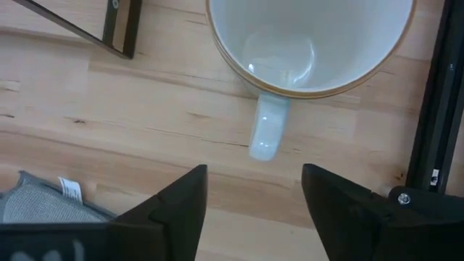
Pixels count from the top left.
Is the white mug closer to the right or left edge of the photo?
right

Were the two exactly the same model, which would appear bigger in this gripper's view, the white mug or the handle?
the handle

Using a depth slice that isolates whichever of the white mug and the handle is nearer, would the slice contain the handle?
yes

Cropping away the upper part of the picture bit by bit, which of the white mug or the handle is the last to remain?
the handle

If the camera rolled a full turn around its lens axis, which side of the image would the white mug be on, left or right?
right

